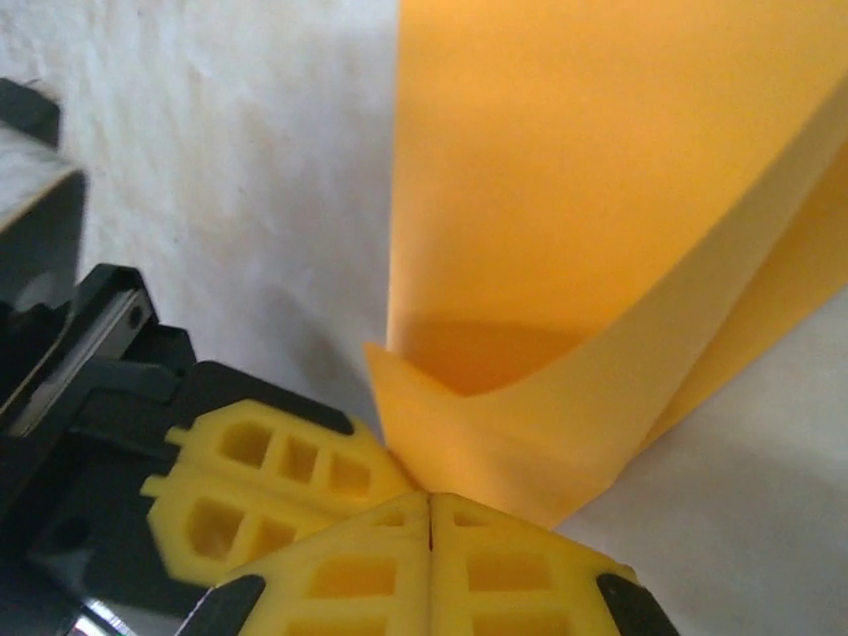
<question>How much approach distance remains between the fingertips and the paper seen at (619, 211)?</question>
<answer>6 millimeters</answer>
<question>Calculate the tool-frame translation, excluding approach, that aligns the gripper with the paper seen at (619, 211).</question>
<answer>28 millimeters to the right, then 54 millimeters up</answer>
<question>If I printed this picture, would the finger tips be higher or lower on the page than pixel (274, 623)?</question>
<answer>higher</answer>
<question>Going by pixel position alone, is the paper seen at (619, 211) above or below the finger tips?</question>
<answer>above</answer>
